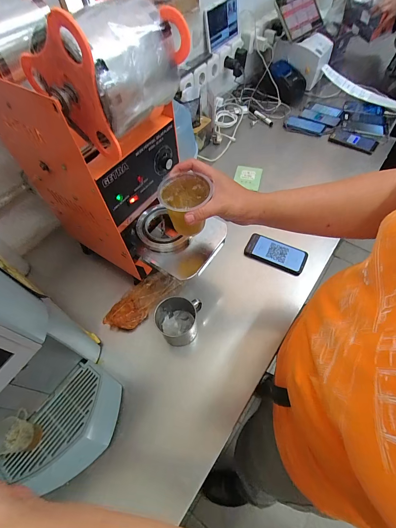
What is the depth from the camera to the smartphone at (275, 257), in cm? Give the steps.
Edges: (247, 242), (304, 265)
True size across the view: about 17.5 cm
Apparent size = sqrt((304 - 247)^2 + (265 - 242)^2) = 61 px
Focal length: about 260 px
Depth = focal length * true size / apparent size = 260 * 17.5 / 61 = 74.6 cm
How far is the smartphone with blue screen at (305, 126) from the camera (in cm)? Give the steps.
Edges: (284, 121), (325, 130)
True size across the view: about 17.3 cm
Apparent size = sqrt((325 - 284)^2 + (130 - 121)^2) = 42 px
Depth = focal length * true size / apparent size = 260 * 17.3 / 42 = 107.1 cm
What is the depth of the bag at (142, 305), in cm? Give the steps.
Edges: (111, 328), (169, 275)
True size across the view: about 20.2 cm
Apparent size = sqrt((169 - 111)^2 + (328 - 275)^2) = 79 px
Depth = focal length * true size / apparent size = 260 * 20.2 / 79 = 66.5 cm
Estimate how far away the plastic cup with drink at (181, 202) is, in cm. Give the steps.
Edges: (185, 171), (185, 236)
True size across the view: about 11.6 cm
Apparent size = 236 - 171 = 65 px
Depth = focal length * true size / apparent size = 260 * 11.6 / 65 = 46.4 cm
